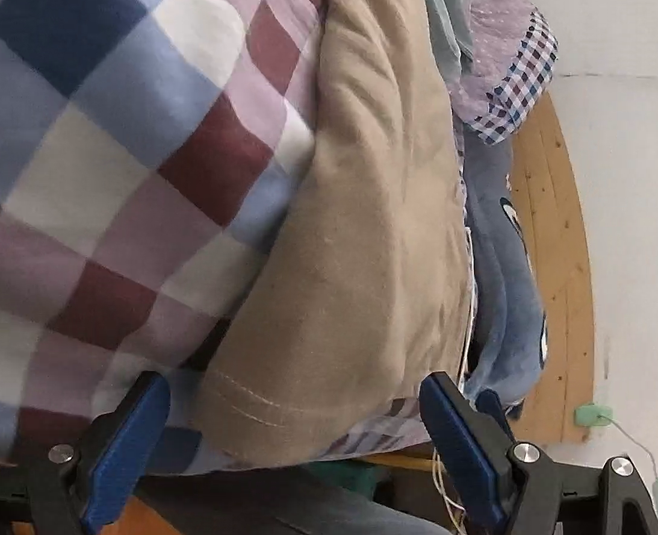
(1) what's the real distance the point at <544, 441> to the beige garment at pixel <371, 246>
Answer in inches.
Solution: Around 42.5 in, point to point.
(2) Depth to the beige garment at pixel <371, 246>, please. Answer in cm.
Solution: About 11.0 cm from the camera.
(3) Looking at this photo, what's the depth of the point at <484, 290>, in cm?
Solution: I'd estimate 75.5 cm.
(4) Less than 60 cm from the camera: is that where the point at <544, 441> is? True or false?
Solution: False.
